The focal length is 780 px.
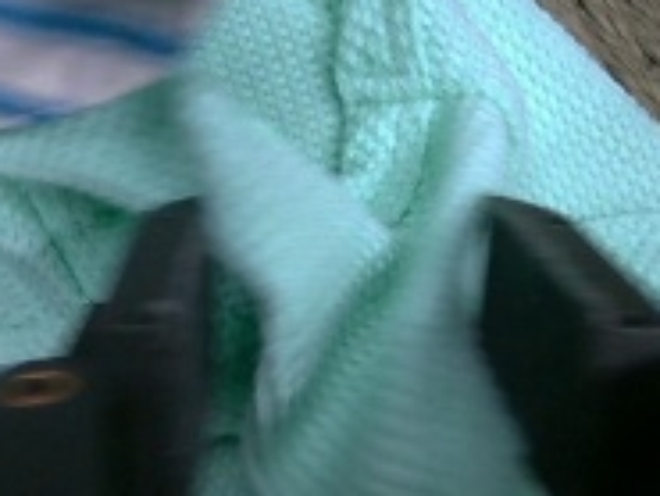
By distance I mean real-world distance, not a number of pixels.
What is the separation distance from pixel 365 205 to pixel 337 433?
0.102 ft

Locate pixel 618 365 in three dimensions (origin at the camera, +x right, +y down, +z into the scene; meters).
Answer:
(0.026, 0.011, 0.073)

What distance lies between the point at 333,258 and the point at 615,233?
4.4cm

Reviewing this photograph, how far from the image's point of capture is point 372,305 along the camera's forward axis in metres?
0.100

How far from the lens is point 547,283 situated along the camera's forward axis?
8.3 cm

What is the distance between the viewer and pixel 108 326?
72 millimetres

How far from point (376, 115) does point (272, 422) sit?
0.146 feet

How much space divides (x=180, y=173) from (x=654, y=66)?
100mm

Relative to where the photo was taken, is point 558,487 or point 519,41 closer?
point 558,487

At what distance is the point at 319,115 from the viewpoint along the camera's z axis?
112mm

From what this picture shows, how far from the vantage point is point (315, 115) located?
0.369 ft

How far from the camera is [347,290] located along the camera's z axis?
10.1 cm

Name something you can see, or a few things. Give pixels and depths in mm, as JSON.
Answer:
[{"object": "green cloth", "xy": [597, 194], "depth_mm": 119}]

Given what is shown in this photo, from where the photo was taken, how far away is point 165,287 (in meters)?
0.079

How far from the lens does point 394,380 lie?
97mm

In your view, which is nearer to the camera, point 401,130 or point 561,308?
point 561,308

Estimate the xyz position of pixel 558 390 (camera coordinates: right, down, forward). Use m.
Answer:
(0.023, 0.014, 0.080)

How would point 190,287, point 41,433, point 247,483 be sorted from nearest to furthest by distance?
point 41,433, point 190,287, point 247,483
